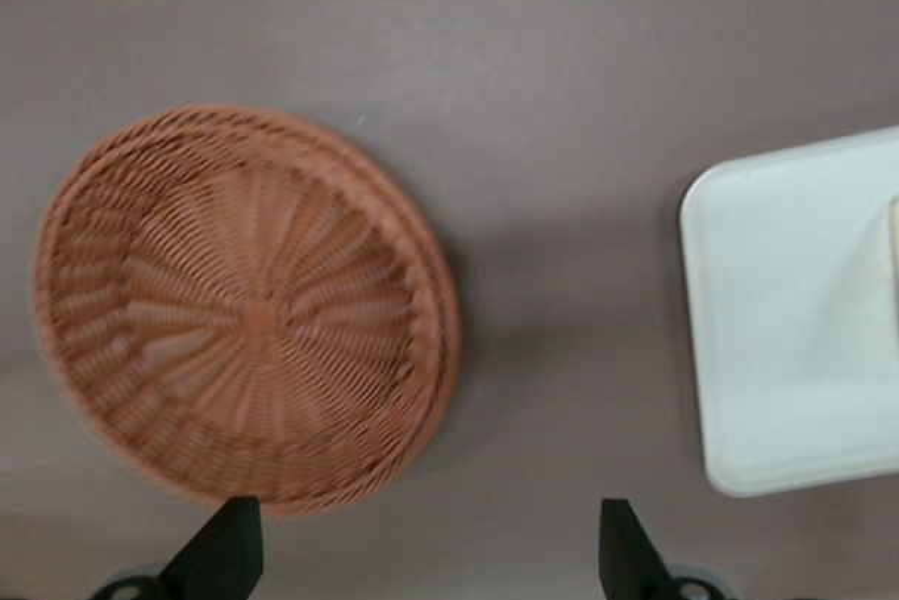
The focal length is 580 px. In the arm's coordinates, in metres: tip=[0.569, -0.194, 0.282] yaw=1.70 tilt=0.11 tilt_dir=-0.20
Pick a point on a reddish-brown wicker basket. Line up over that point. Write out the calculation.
Reddish-brown wicker basket: pixel (248, 322)
Going straight down, the gripper lands at: (472, 291)
Gap right in the image ≈ -0.170 m
Gap up in the image ≈ -0.021 m
Image right, in the arm's axes = (cos(yaw), sin(yaw)) = (cos(1.70), sin(1.70)) = (-0.129, 0.992)
Image up, in the arm's axes = (-sin(yaw), cos(yaw)) = (-0.992, -0.129)
Move = gap right * image right + gap up * image up = -0.170 * (-0.129, 0.992) + (-0.021) * (-0.992, -0.129) = (0.043, -0.166) m
Target = tip + move = (0.569, -0.194) + (0.043, -0.166) = (0.612, -0.360) m
Length of the move = sqrt(0.043^2 + (-0.166)^2) = 0.171 m
Lined up before the move (within 0.02 m)? 0.171 >= 0.02, so no
